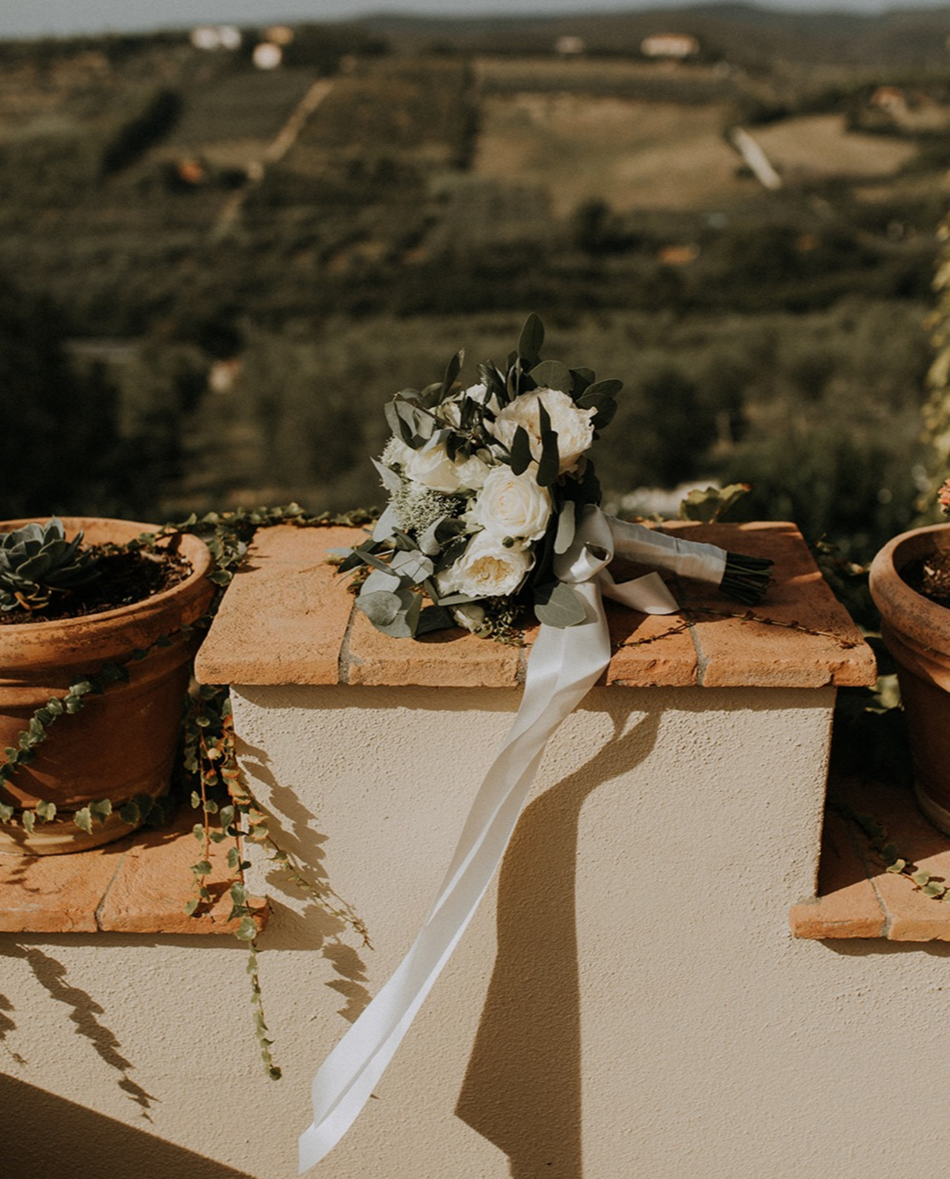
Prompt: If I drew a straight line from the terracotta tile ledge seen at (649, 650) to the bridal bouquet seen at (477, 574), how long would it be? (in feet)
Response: 0.6 feet.

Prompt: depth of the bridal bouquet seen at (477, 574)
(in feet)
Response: 4.0 feet.

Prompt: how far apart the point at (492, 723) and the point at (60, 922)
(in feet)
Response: 1.6 feet.

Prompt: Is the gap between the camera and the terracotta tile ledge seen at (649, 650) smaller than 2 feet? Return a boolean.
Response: False

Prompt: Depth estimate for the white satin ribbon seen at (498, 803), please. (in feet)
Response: 4.1 feet.

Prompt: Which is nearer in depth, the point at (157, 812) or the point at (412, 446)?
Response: The point at (412, 446).

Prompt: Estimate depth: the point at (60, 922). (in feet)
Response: 4.4 feet.

